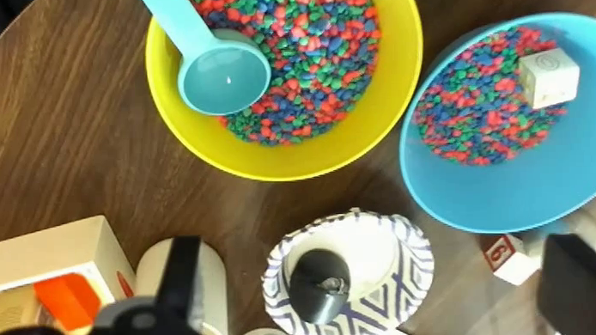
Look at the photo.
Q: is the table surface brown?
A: yes, the table surface is brown with a wood grain look.
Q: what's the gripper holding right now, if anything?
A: nothing
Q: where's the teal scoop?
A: the teal scoop is in the yellow bowl, on top of the colorful pebbles.
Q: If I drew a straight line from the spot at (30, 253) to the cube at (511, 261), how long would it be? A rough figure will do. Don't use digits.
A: forty-one centimetres
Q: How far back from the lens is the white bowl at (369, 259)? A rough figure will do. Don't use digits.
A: fifty-seven centimetres
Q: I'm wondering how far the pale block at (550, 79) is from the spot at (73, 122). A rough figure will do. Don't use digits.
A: thirty-five centimetres
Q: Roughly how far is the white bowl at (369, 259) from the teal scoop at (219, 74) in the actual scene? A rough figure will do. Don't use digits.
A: twenty-five centimetres
